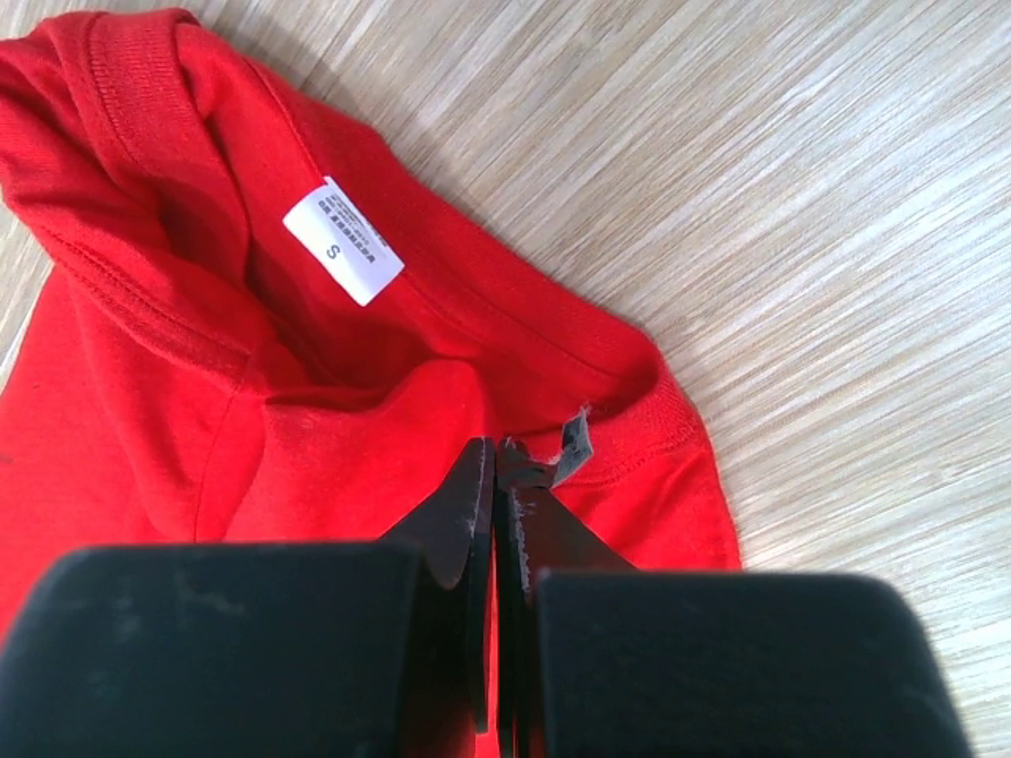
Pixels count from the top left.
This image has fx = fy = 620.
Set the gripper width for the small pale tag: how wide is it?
14 mm.
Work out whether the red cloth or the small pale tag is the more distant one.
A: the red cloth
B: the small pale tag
A: the red cloth
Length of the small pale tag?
25 mm.
